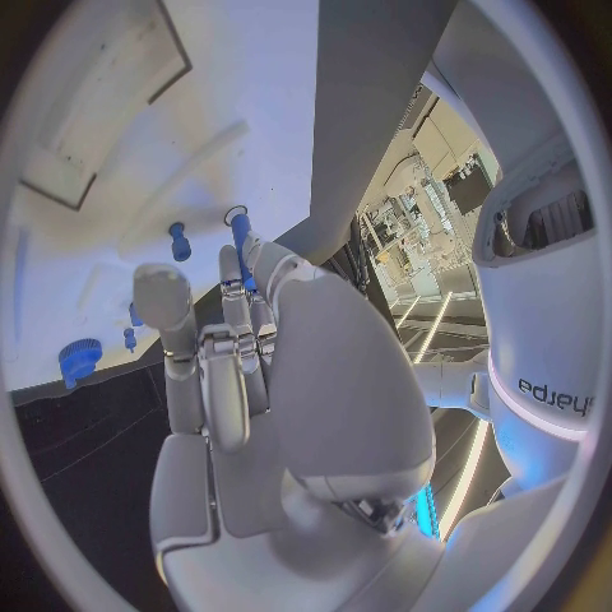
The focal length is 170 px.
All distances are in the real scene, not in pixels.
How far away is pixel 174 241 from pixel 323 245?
0.377m

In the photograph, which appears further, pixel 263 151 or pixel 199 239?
pixel 199 239

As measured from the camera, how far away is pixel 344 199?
261 millimetres

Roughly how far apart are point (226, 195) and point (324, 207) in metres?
0.168

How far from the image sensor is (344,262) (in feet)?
2.340

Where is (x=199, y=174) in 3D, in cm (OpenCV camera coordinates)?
(-6.0, -6.3, 8.2)

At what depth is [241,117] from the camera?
0.070 metres

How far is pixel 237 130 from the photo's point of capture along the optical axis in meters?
0.075

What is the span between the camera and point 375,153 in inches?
7.18

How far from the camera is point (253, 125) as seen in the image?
7.8cm

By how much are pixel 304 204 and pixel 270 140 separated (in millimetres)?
107

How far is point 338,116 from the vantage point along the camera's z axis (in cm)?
10.4

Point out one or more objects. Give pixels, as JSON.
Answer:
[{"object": "board", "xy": [116, 115]}, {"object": "gear", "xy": [79, 361]}]

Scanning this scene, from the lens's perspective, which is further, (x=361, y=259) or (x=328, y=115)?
(x=361, y=259)

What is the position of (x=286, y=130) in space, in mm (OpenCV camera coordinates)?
(-9, -95, 94)

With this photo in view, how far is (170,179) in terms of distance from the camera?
71mm

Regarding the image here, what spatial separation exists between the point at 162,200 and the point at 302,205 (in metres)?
0.158

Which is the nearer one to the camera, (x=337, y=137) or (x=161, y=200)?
(x=161, y=200)
